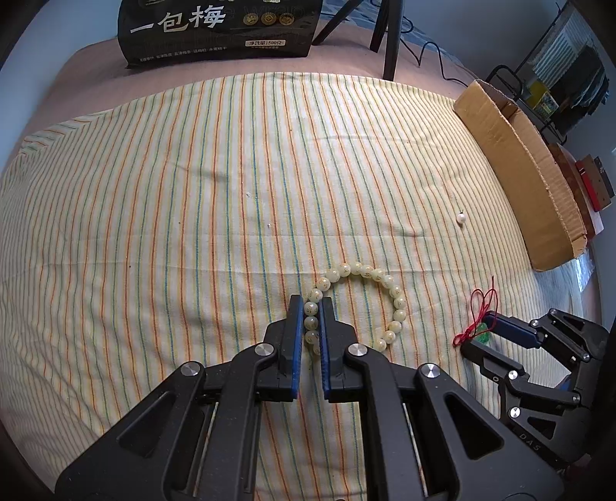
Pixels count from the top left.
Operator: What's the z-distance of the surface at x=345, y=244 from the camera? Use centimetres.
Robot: About 14.2cm from the camera.
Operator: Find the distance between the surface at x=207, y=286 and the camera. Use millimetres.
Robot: Approximately 117mm.
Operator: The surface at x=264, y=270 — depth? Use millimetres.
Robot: 127mm from the camera.
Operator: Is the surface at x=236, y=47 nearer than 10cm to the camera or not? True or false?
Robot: false
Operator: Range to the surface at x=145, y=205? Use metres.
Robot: It's roughly 0.123m from the lens.
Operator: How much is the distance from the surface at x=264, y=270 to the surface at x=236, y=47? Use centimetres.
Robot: I'd say 25.0cm.
